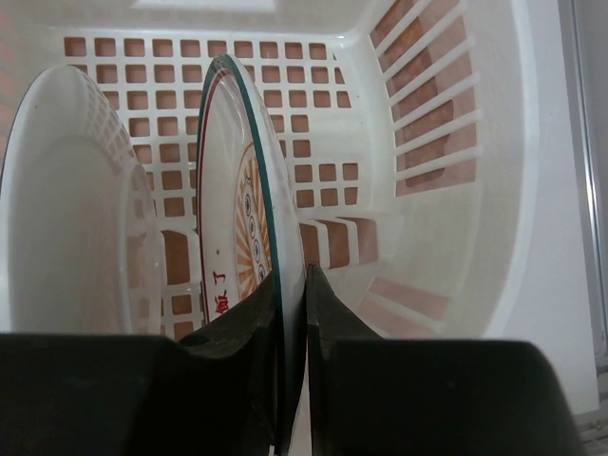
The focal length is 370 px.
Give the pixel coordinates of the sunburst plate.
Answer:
(242,237)

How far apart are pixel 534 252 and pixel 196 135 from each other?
1.146ft

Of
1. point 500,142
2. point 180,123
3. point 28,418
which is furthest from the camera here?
point 180,123

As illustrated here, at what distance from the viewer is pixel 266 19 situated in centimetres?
30.6

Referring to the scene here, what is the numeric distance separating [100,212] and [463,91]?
0.214 metres

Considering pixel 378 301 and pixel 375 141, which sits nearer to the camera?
pixel 378 301

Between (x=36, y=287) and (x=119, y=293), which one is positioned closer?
(x=36, y=287)

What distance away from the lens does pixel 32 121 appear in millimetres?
118

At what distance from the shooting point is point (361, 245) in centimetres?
29.0

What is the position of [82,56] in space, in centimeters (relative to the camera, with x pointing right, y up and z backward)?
(-18.1, 13.2, -28.9)

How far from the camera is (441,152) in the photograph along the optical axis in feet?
0.846

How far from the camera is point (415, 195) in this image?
287 mm

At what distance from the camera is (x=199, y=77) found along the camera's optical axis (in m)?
0.307

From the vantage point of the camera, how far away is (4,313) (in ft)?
0.326

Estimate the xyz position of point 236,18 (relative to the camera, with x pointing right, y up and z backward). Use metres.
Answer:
(-0.062, 0.168, -0.301)

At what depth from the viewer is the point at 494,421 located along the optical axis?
29 millimetres

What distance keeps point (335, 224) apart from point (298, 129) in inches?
3.70

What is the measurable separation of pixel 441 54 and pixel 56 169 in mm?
232
